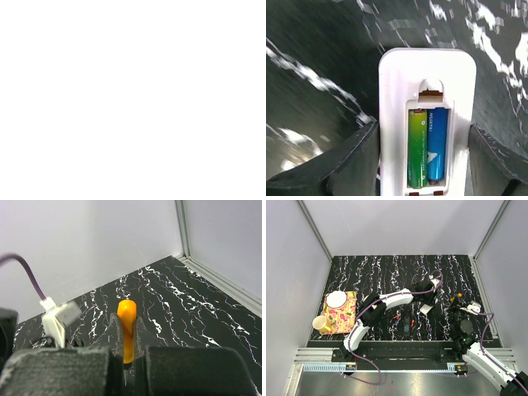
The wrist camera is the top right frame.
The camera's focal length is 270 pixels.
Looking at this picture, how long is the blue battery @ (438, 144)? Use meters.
About 0.043 m

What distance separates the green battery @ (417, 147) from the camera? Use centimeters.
About 14.0 cm

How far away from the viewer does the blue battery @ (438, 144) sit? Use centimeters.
About 14.3 cm

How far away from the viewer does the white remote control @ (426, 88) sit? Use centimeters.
About 13.4 cm

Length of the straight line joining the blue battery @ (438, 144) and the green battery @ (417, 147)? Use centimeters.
About 1.2 cm

